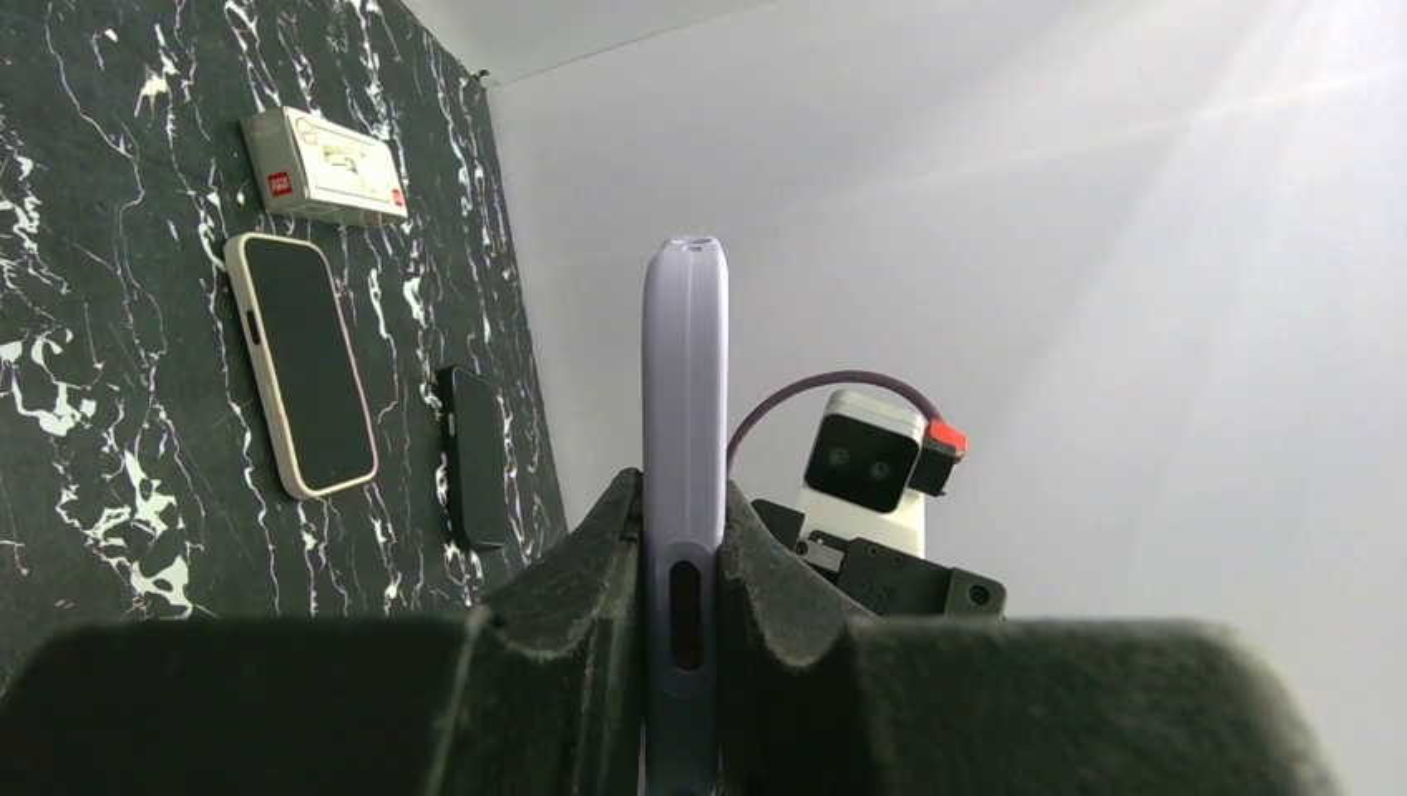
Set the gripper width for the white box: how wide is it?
It's about 2.4 inches across.
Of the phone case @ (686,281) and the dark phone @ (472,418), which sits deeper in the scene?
The dark phone lies farther out.
